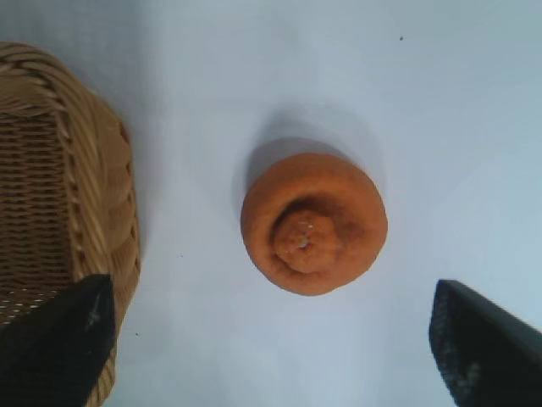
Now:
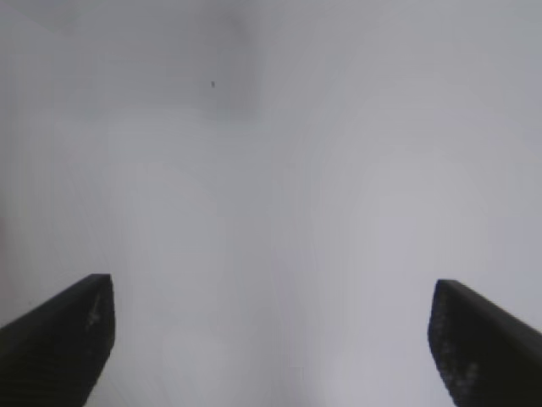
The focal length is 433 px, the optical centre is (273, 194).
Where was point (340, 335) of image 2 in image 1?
hidden
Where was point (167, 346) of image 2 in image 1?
[312, 330]
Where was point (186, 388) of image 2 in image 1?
[325, 377]
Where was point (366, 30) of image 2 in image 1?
out of view
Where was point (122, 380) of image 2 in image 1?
[263, 357]
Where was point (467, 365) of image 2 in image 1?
on the gripper
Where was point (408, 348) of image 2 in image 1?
out of view
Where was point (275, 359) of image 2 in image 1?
[423, 363]
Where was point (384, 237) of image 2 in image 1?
out of view
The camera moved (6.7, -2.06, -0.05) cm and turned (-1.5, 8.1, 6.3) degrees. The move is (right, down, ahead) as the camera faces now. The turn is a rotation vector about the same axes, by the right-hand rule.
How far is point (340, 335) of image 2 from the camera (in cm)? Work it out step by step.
Same point in image 1: hidden, so can't triangulate
Depth ≈ 30.1 cm
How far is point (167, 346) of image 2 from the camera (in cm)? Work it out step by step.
Same point in image 1: (312, 330)
Lens distortion: small
Without the rotation = (312, 330) rotated by (1.5, -8.1, -6.3) degrees = (265, 315)
Parallax in x = 265 − 167 = 98 px
Pixels from centre = 265 − 273 = -8 px
Depth = (focal length × move right − pixels from centre × move ahead) ÷ parallax = (433 × 6.7 − (-8) × (-0.05)) ÷ 98 = (2901.1 − 0.4) ÷ 98 = 2900.7 ÷ 98 = 29.6 cm
